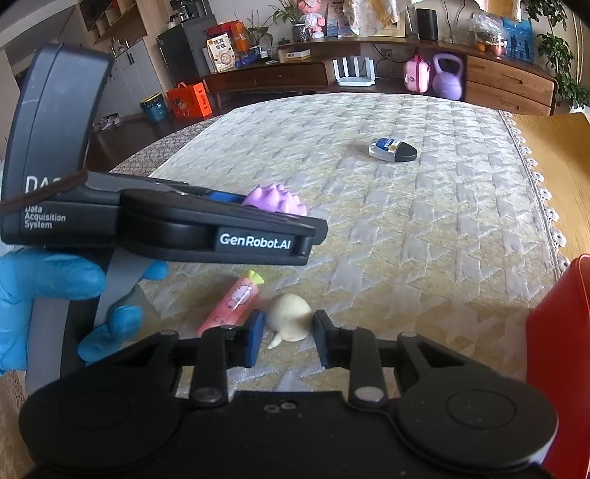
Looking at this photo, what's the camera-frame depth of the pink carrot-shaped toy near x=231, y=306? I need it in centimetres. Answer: 17.5cm.
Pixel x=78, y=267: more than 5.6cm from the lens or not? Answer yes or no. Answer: Yes.
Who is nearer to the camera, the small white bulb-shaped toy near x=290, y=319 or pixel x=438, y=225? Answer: The small white bulb-shaped toy near x=290, y=319.
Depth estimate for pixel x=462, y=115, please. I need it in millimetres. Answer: 335mm.
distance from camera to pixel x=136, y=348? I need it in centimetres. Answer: 7.4cm.
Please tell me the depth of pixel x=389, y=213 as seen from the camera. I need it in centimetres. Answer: 22.3cm.
